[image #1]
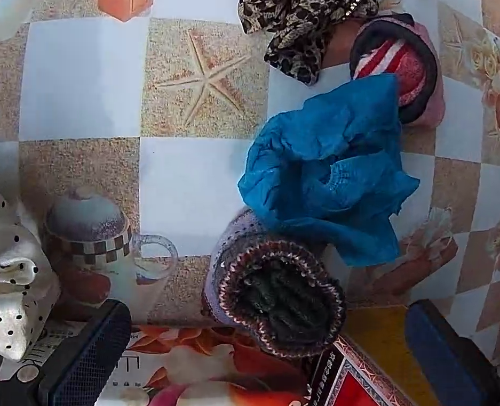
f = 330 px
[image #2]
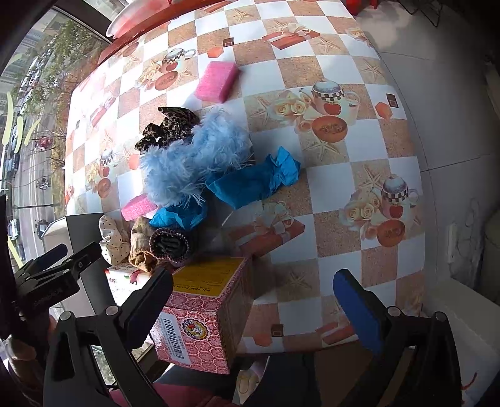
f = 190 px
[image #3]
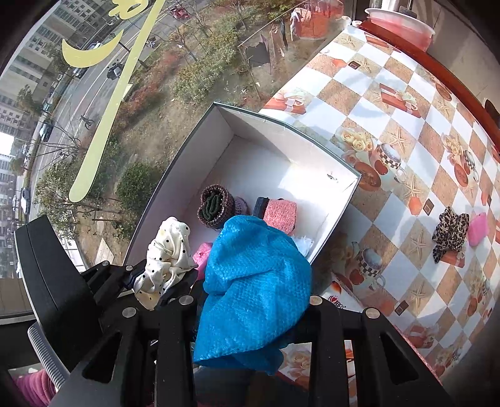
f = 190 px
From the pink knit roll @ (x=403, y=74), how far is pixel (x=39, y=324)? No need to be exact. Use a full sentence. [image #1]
The distance separating the pink knit roll @ (x=403, y=74) and pixel (x=39, y=324) is roughly 22 cm.
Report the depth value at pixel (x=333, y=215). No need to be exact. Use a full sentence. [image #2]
The image puts pixel (x=333, y=215) at a depth of 24 cm.
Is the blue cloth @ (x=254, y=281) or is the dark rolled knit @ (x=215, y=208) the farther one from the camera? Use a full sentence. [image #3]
Given the blue cloth @ (x=254, y=281) and the dark rolled knit @ (x=215, y=208), the farther one from the lens is the dark rolled knit.
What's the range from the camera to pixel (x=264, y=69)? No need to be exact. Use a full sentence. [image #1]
The z-distance from the camera to pixel (x=264, y=69) is 16 cm.
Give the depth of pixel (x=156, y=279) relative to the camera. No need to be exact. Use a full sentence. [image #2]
The depth of pixel (x=156, y=279) is 9 cm.
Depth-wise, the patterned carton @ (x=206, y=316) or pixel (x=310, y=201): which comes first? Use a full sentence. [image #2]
Between the patterned carton @ (x=206, y=316) and pixel (x=310, y=201), the lens is nearest to the patterned carton @ (x=206, y=316).
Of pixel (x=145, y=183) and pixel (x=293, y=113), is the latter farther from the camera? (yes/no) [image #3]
No.
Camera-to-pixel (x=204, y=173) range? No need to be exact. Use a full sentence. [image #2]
The scene depth at pixel (x=204, y=173) is 19 cm.
